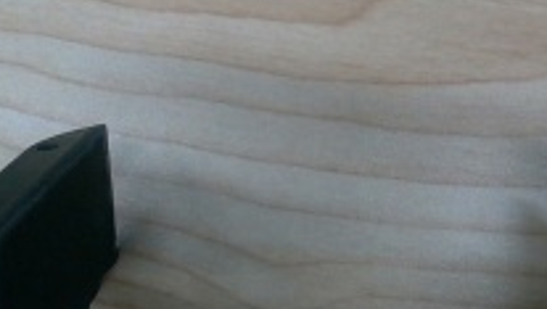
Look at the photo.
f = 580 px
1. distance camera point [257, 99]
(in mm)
Approx. 115 millimetres
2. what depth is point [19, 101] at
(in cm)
Approx. 11.6 centimetres
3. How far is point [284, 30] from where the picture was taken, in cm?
Approx. 12.3 centimetres
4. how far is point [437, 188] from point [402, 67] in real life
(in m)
Approx. 0.027 metres
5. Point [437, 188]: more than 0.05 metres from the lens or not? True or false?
True
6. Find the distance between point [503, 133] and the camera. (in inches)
Approx. 4.4 inches
